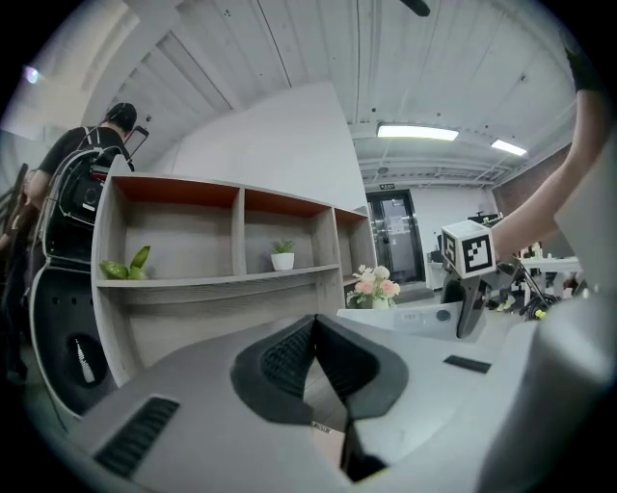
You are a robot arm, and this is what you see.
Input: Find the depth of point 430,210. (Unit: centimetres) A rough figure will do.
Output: Roughly 292 cm from the viewpoint.
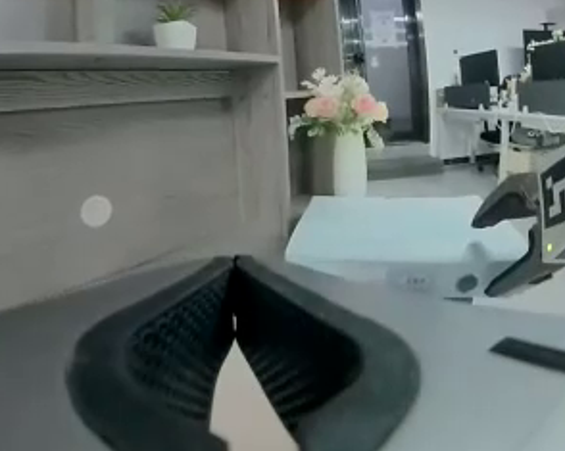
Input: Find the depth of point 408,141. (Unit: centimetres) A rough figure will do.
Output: Roughly 350 cm from the viewpoint.
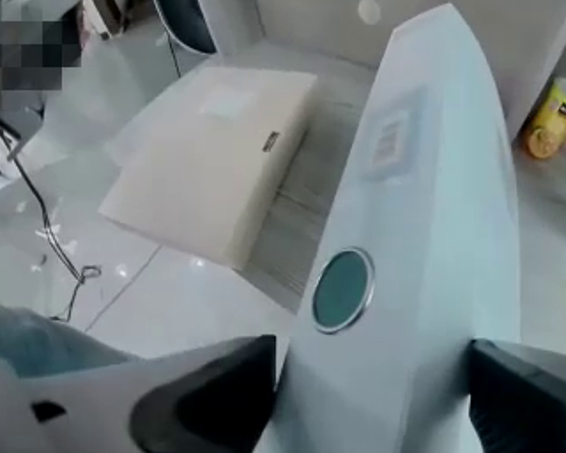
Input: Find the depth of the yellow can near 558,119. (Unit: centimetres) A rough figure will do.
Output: Roughly 21 cm from the viewpoint.
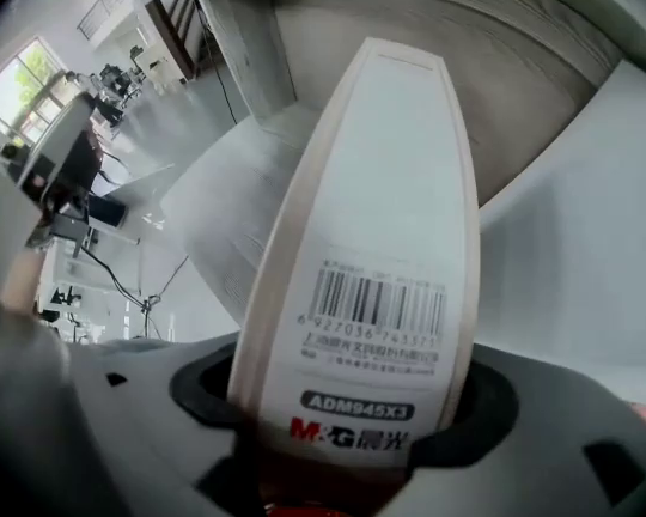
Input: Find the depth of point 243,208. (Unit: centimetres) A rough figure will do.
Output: Roughly 34 cm from the viewpoint.
